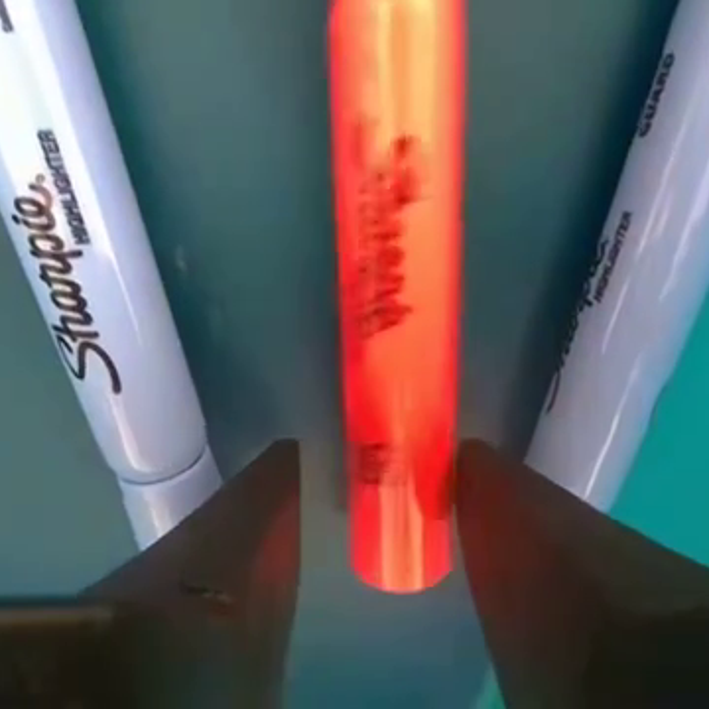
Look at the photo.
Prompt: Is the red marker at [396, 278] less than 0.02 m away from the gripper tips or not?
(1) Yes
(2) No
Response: (2) No

